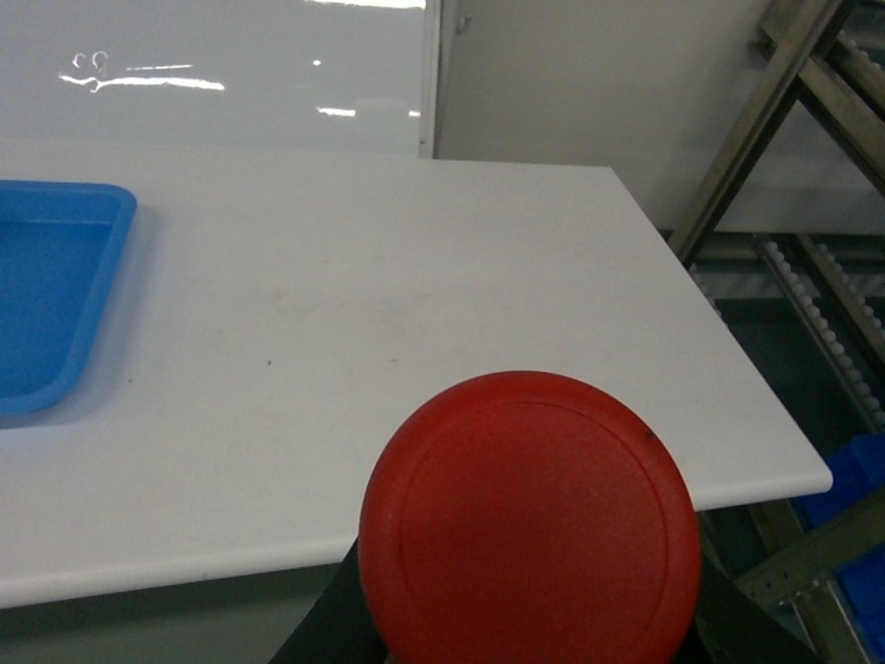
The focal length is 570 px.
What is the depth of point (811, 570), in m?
0.922
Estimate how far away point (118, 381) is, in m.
0.411
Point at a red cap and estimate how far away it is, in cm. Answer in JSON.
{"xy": [530, 526], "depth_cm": 6.7}
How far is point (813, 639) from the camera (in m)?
0.947
